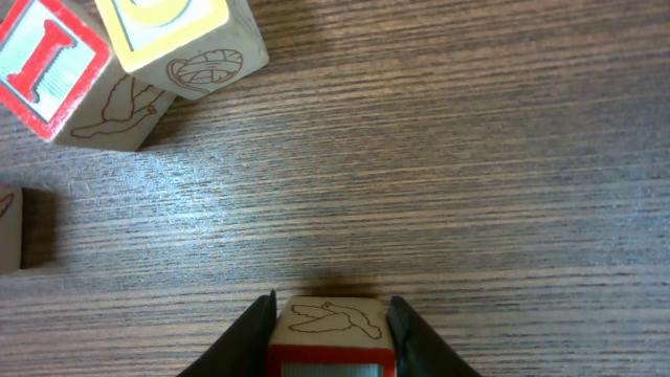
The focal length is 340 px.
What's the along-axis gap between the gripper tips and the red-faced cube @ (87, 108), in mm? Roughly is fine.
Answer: roughly 13 millimetres
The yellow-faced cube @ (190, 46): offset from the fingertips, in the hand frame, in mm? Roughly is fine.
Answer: left by 34 millimetres, up by 68 millimetres, forward by 15 millimetres
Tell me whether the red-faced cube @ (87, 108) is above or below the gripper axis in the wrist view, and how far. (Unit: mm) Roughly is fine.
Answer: up by 54 millimetres
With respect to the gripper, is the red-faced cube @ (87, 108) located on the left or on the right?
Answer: left
